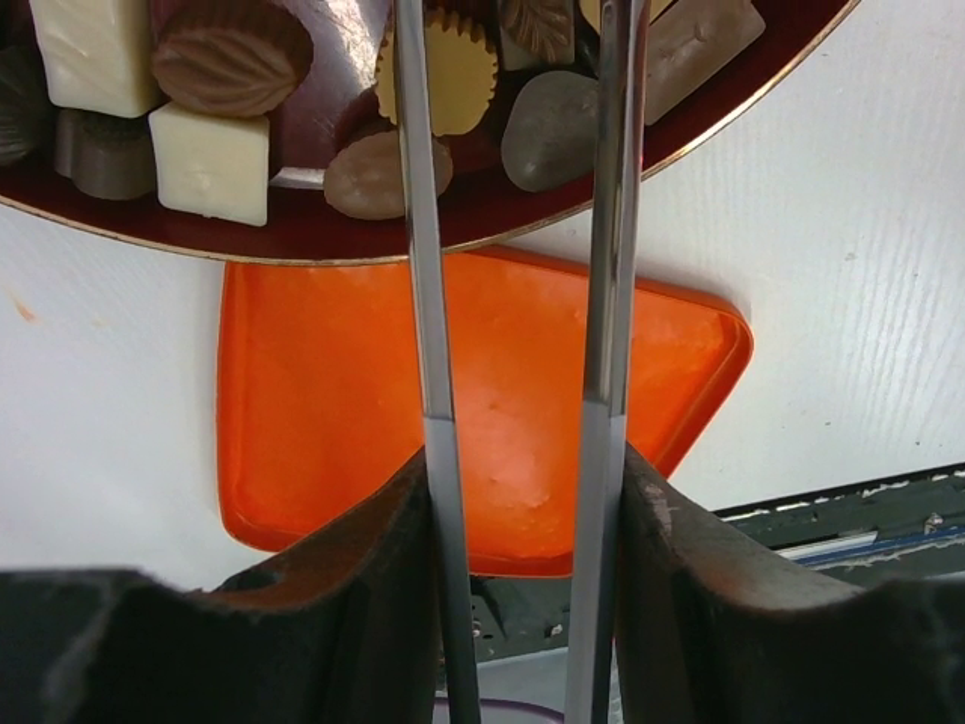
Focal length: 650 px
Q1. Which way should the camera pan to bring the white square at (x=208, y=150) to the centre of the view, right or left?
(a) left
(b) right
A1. a

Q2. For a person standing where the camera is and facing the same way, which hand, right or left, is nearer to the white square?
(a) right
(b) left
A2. b

